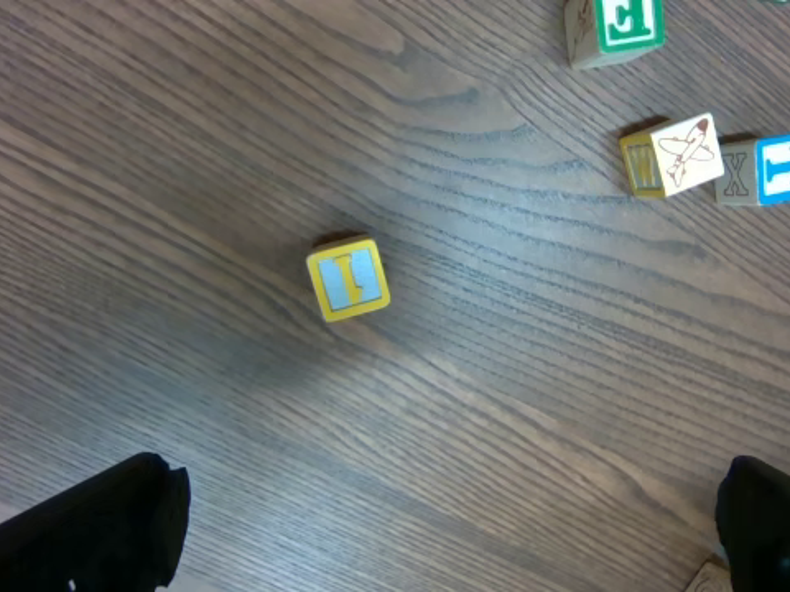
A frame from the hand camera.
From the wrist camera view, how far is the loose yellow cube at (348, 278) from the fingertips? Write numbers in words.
fourteen centimetres
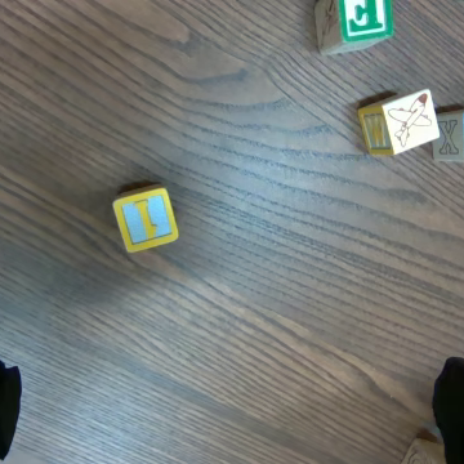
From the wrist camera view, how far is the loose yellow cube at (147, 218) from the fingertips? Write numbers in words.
fourteen centimetres
